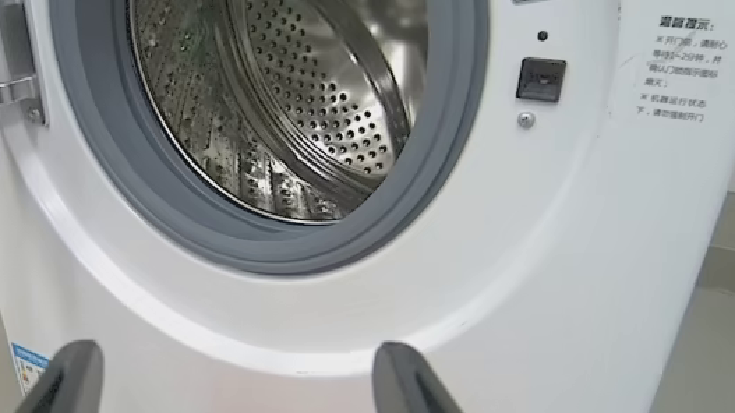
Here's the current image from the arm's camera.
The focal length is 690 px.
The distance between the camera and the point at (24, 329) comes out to sixty-eight centimetres.
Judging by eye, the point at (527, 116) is forty-two centimetres from the camera.
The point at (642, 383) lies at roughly forty-three centimetres from the camera.
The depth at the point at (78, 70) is fifty-five centimetres.
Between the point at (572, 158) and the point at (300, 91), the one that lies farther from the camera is the point at (300, 91).
